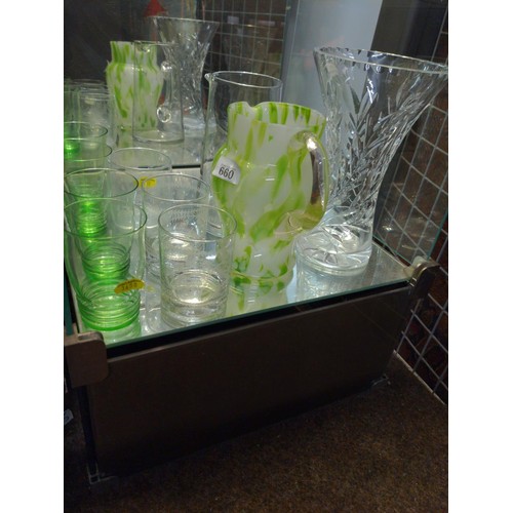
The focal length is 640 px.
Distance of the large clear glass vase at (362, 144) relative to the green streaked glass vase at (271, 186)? 13.9 centimetres.
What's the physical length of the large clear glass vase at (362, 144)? 23.8 centimetres.
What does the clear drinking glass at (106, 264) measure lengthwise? 13.6 centimetres.
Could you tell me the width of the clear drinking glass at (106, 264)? 7.5 centimetres.
